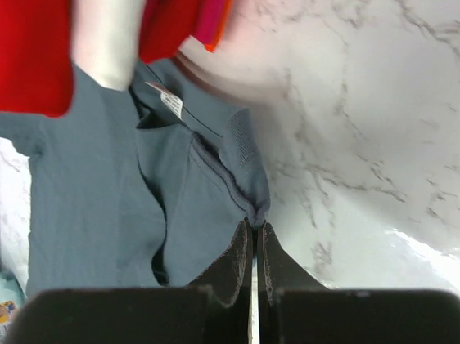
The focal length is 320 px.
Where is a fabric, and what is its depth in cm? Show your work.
Pixel: (108, 13)
Opposite edges: (72, 35), (138, 39)
Size in pixels = √((138 − 72)² + (39 − 35)²) = 66 px
Real size ≈ 2.7 cm
Distance = focal length × real size / size in pixels = 320 × 2.7 / 66 = 13.1 cm
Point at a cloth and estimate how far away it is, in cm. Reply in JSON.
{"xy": [128, 151], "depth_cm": 27.2}
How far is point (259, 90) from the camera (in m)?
0.191
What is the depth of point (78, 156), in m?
0.330
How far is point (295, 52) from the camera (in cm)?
17.1
